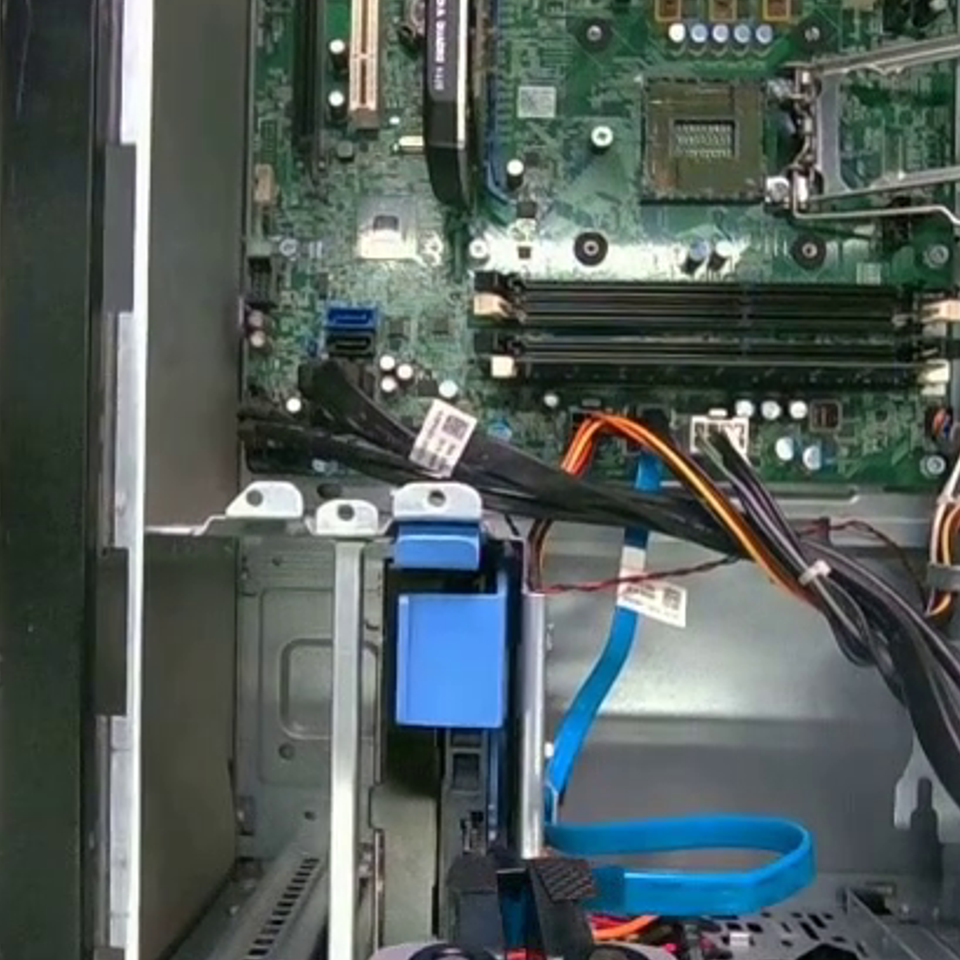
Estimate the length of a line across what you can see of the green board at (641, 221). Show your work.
Real span ≈ 24.4 cm
Opposite edges: (249, 210), (948, 231)
Span in the image = sqrt((948 - 249)^2 + (231 - 210)^2) = 699 px
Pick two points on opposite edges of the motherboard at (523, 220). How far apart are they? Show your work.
Real span ≈ 24.6 cm
Opposite edges: (249, 214), (953, 230)
Span in the image = sqrt((953 - 249)^2 + (230 - 214)^2) = 704 px
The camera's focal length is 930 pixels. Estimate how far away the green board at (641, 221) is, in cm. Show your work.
Depth = focal length * real span / span in the image = 930 * 24.4 / 699 = 32.5 cm
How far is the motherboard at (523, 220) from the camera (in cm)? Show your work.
Depth = focal length * real span / span in the image = 930 * 24.6 / 704 = 32.5 cm
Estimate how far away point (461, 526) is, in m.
0.186
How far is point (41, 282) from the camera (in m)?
0.171
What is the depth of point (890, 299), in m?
0.314
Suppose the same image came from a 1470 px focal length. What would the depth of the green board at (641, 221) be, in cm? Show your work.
Depth = focal length * real span / span in the image = 1470 * 24.4 / 699 = 51.3 cm
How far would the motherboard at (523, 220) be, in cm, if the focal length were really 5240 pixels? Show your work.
Depth = focal length * real span / span in the image = 5240 * 24.6 / 704 = 183.1 cm
